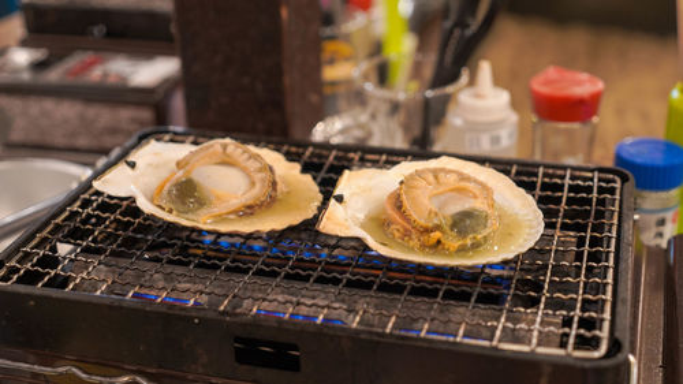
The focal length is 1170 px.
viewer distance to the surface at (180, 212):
637 millimeters
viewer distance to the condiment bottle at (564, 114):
738 millimeters
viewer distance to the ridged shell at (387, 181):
647 millimeters
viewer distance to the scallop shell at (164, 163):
671 millimeters
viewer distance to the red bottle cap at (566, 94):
730 millimeters
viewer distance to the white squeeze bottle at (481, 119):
754 millimeters
